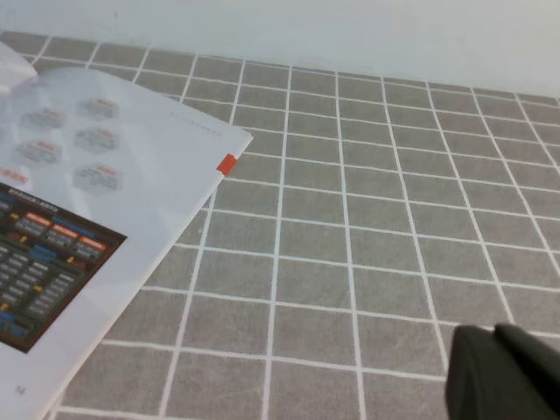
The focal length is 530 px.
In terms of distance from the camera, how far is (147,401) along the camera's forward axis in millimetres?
251

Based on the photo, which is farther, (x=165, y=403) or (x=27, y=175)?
(x=27, y=175)

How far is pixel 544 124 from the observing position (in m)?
0.534

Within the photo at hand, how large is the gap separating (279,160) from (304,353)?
185mm

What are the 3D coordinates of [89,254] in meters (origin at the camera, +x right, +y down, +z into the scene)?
(-0.106, 0.017, 0.313)

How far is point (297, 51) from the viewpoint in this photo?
54.8 centimetres

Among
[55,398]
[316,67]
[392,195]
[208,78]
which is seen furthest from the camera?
[316,67]

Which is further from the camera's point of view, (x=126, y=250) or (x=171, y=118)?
(x=171, y=118)

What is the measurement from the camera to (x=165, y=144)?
1.363ft

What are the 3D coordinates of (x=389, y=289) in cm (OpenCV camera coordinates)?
(7.4, 3.9, 33.1)

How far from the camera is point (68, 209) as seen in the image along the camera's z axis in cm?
34.2

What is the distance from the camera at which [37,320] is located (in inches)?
10.76

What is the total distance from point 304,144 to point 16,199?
8.81 inches

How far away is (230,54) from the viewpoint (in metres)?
0.551

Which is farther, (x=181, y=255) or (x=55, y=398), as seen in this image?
(x=181, y=255)

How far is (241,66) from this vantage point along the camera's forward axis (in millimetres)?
540

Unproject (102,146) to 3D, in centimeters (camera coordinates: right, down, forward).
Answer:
(-12.6, -6.0, 40.1)

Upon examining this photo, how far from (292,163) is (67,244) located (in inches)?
7.28

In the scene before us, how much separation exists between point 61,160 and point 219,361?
0.655 feet

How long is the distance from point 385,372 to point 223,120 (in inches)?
10.37

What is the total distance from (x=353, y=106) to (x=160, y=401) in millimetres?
351

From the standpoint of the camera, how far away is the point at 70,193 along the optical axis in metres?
0.355

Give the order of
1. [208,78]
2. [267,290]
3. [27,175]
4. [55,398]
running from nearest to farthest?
[55,398], [267,290], [27,175], [208,78]
